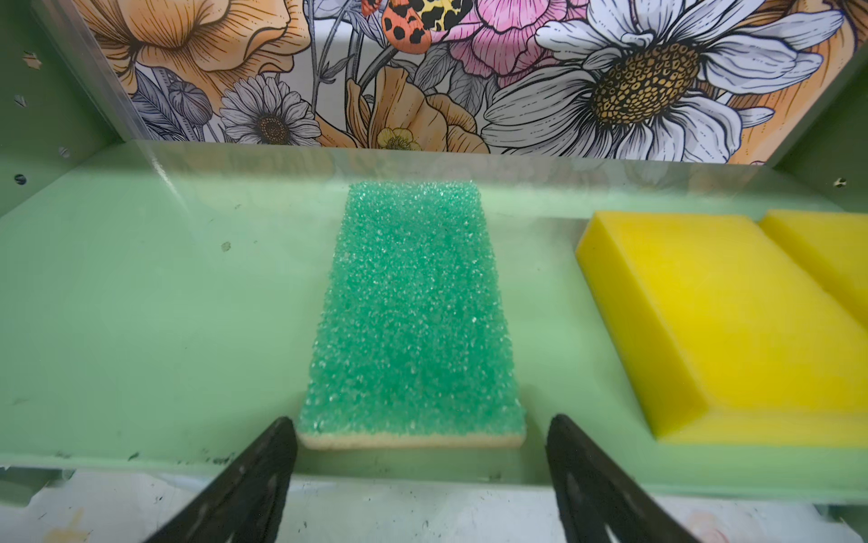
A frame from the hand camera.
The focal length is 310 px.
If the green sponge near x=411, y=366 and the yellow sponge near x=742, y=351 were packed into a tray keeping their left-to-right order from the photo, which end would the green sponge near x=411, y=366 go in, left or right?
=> left
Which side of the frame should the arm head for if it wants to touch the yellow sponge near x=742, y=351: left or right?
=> right
